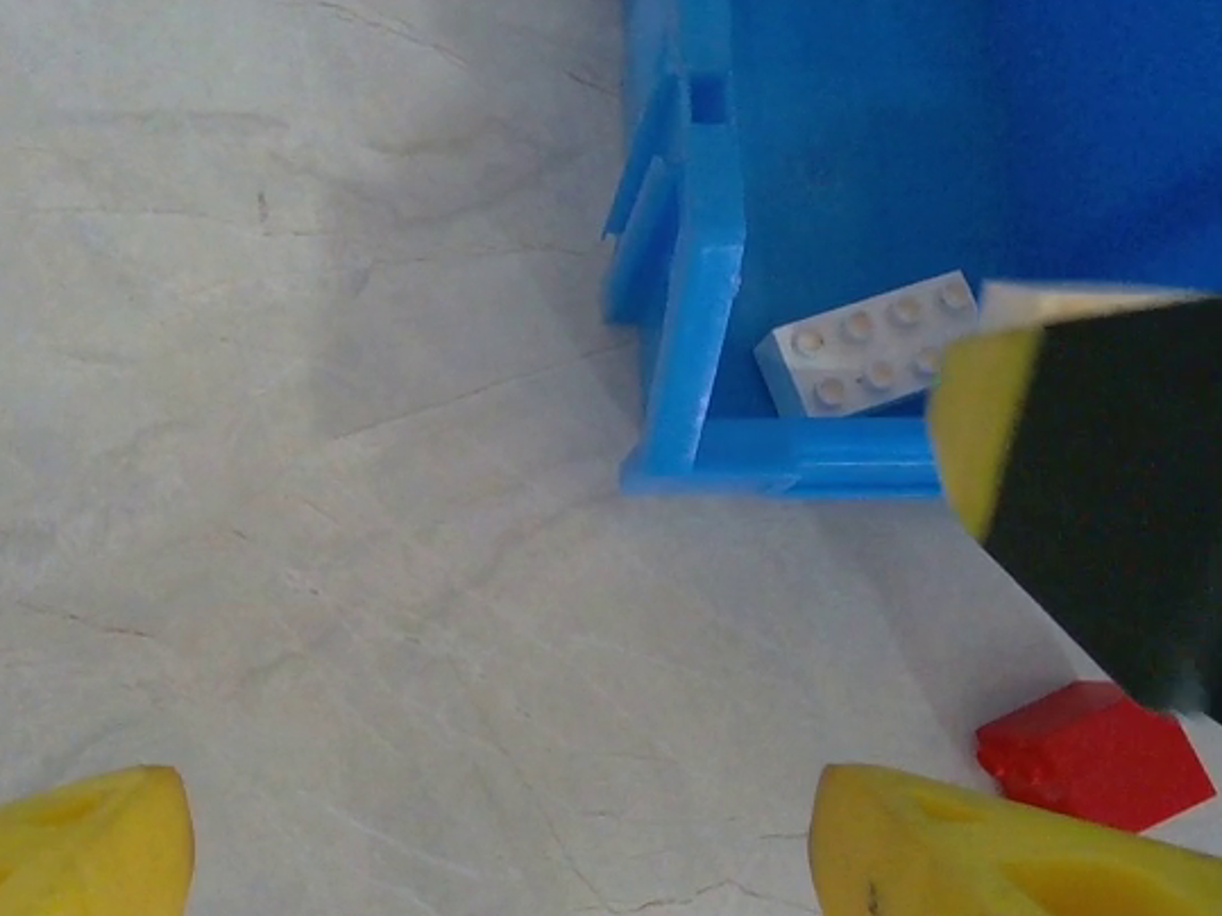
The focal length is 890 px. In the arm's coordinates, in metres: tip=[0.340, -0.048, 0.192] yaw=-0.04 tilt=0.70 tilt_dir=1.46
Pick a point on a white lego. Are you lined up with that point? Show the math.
White lego: pixel (851, 361)
Where the gripper would land if lowered straight down: (460, 741)
Offset right in the picture ≈ 0.115 m
Offset up in the picture ≈ 0.108 m
Picture right, in the arm's axes = (cos(yaw), sin(yaw)) = (cos(-0.04), sin(-0.04)) = (0.999, -0.040)
Picture up, in the arm's axes = (-sin(yaw), cos(yaw)) = (0.040, 0.999)
Move = offset right × picture right + offset up × picture up = 0.115 × (0.999, -0.040) + 0.108 × (0.040, 0.999) = (0.119, 0.103) m
Goal = tip + move = (0.340, -0.048) + (0.119, 0.103) = (0.459, 0.055) m
Length of the move = √(0.119² + 0.103²) = 0.157 m
Lined up (within 0.02 m)? 0.157 ≥ 0.02, so no
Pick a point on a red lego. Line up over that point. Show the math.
Red lego: pixel (1082, 753)
Where the gripper would land if lowered straight down: (460, 741)
Offset right in the picture ≈ 0.165 m
Offset up in the picture ≈ -0.004 m
Picture right, in the arm's axes = (cos(yaw), sin(yaw)) = (cos(-0.04), sin(-0.04)) = (0.999, -0.040)
Picture up, in the arm's axes = (-sin(yaw), cos(yaw)) = (0.040, 0.999)
Move = offset right × picture right + offset up × picture up = 0.165 × (0.999, -0.040) + (-0.004) × (0.040, 0.999) = (0.165, -0.011) m
Goal = tip + move = (0.340, -0.048) + (0.165, -0.011) = (0.505, -0.059) m
Length of the move = √(0.165² + (-0.011)²) = 0.165 m
Lined up before moving (within 0.02 m)? 0.165 ≥ 0.02, so no
